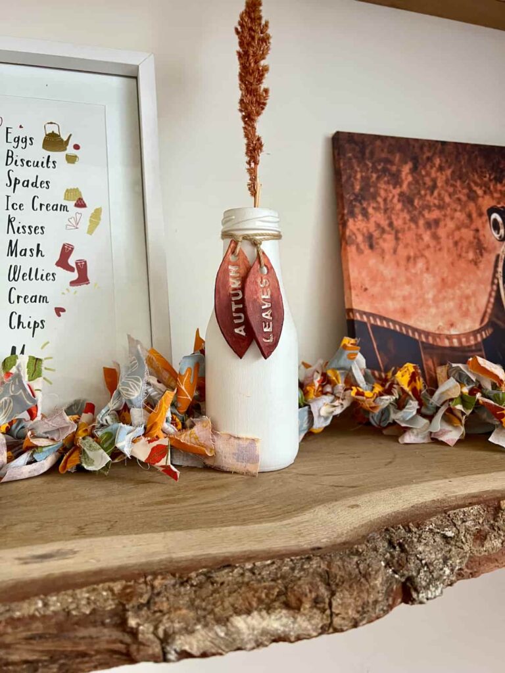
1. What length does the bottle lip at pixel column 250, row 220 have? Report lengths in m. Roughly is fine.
Roughly 0.04 m at its longest.
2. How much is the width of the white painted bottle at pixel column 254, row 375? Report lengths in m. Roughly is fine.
That'd be about 0.06 m.
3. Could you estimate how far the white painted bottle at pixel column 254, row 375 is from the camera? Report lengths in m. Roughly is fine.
Estimated at 0.52 m.
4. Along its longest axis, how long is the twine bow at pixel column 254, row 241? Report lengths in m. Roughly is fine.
0.04 m.
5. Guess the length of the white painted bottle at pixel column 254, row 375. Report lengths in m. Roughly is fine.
close to 0.17 m
